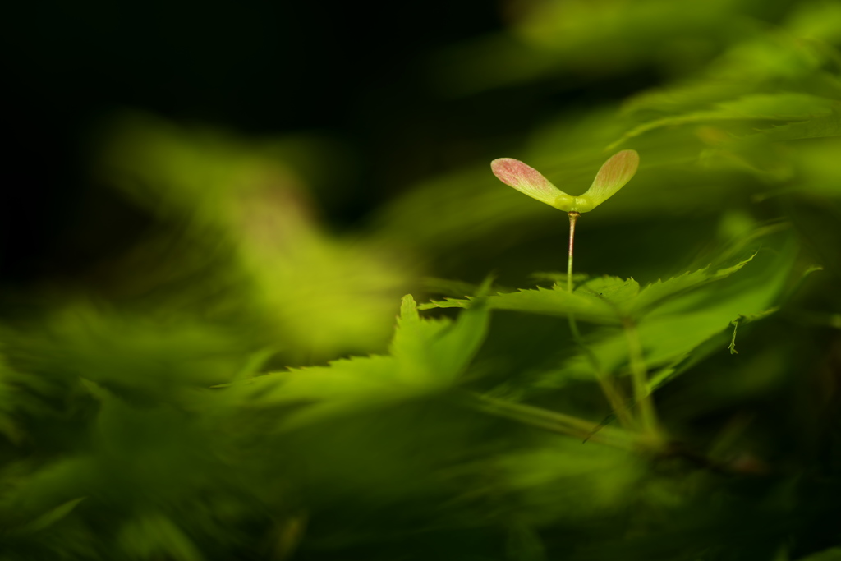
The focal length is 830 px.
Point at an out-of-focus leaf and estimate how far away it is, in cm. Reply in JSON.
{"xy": [376, 376], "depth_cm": 18.4}
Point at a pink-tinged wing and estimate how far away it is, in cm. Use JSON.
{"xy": [525, 180], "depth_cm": 17.4}
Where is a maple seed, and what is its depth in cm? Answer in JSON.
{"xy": [561, 199], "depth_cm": 17.2}
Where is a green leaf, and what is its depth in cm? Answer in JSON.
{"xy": [599, 296], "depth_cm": 16.6}
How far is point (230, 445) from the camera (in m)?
0.224
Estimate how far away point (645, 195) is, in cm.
25.2
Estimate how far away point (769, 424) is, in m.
0.269
